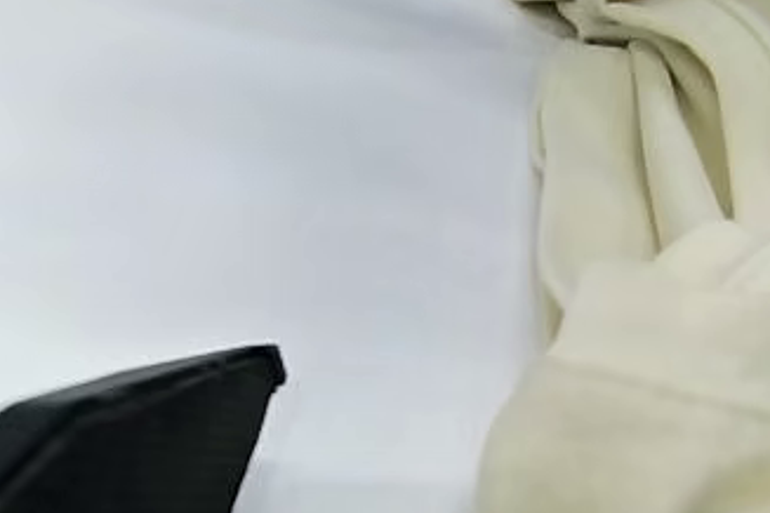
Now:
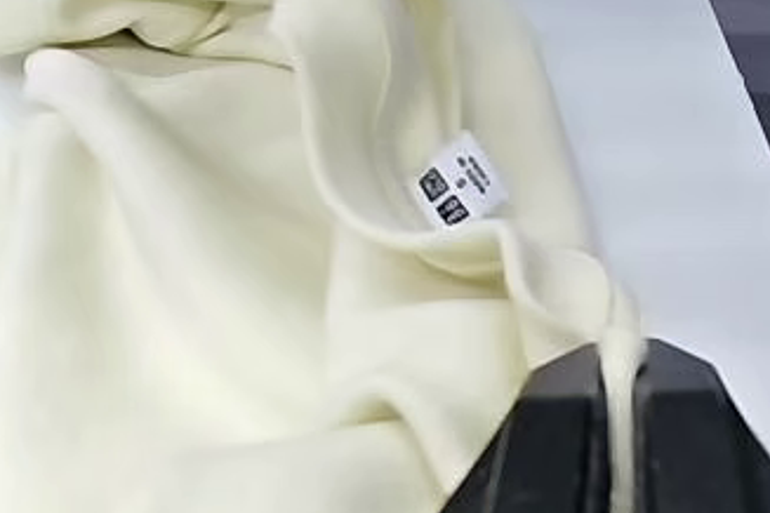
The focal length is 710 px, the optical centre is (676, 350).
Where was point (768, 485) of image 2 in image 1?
on the gripper
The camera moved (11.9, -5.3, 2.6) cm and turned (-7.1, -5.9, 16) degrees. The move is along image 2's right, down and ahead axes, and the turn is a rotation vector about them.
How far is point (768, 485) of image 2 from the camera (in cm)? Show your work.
Same point in image 1: it moves with the camera, so can't triangulate
Depth by eye ≈ 6.8 cm
